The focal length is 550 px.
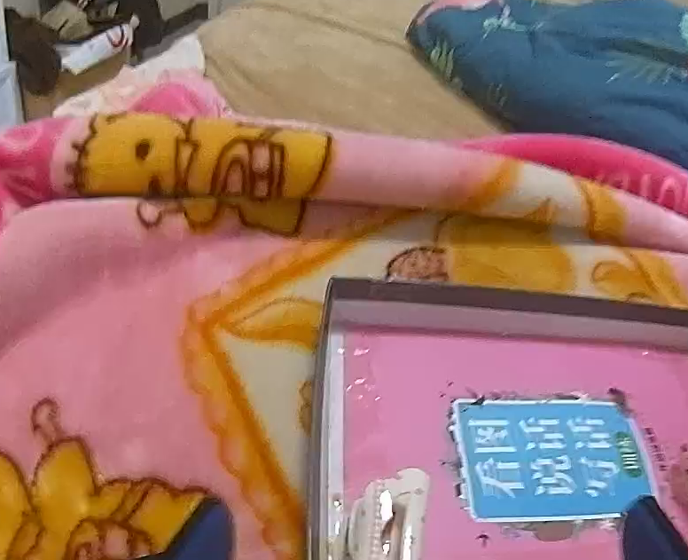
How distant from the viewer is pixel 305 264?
16.37 inches

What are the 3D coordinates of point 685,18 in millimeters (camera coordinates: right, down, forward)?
(434, -376, 570)

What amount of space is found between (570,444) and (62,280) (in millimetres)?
355

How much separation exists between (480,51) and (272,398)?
2.040ft

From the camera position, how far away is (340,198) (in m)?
0.443

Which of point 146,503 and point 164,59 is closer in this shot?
point 146,503

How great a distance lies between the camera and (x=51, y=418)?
0.962 feet

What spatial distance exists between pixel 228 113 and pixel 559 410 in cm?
47.6

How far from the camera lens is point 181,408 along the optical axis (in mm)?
305

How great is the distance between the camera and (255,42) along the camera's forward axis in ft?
3.044

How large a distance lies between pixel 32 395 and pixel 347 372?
207mm

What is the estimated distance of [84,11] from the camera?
5.345 ft

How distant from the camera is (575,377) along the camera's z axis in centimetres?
34.9

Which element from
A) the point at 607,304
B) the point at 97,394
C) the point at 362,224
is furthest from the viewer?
the point at 362,224

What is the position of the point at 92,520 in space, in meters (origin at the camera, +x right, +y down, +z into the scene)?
(-0.138, 0.120, 0.248)

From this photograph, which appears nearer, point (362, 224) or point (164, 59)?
point (362, 224)

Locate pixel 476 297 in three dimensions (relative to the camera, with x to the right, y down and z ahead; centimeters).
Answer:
(8.9, 1.1, 36.2)

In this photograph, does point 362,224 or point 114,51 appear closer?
point 362,224

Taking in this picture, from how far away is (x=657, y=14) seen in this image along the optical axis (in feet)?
1.932

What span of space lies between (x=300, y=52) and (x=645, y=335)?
0.746 m

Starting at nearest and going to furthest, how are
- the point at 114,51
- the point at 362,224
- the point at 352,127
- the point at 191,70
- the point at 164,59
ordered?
the point at 362,224 < the point at 352,127 < the point at 191,70 < the point at 164,59 < the point at 114,51

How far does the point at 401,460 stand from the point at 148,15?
6.738 feet

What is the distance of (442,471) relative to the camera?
28.5 centimetres
